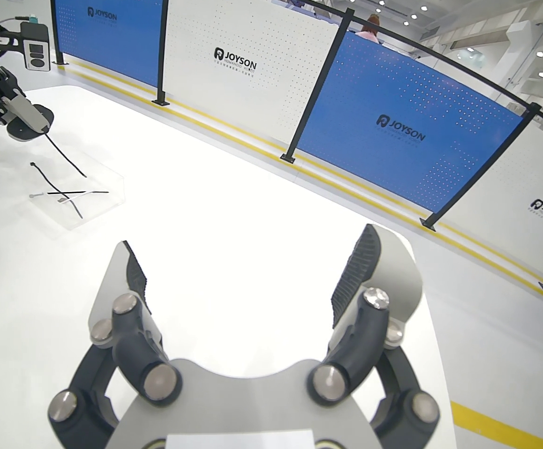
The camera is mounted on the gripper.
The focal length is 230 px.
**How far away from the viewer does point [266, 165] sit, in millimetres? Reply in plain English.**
The camera is separated from point [266, 165] by 1789 millimetres.

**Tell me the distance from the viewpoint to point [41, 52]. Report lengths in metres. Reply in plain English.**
The distance between the lens and point [41, 52] is 0.270 metres.

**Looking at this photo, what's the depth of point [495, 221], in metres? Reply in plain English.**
The depth of point [495, 221] is 2.008 metres.

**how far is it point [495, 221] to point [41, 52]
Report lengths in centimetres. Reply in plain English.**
The 3D distance between point [495, 221] and point [41, 52] comes to 288.3 centimetres.

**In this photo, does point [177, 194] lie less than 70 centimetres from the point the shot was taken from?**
yes

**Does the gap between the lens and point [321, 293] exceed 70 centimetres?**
no

